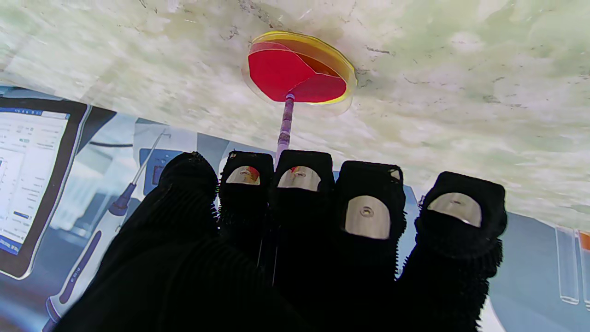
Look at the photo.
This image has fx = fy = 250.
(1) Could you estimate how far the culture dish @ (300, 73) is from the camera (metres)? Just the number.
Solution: 0.17
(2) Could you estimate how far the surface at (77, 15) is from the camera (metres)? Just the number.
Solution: 0.21
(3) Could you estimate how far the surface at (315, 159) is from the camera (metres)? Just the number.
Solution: 0.09
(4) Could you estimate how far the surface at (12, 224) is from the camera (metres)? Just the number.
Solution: 0.50
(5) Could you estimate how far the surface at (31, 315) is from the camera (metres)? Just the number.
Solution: 0.43
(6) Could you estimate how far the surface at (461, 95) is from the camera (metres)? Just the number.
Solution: 0.17
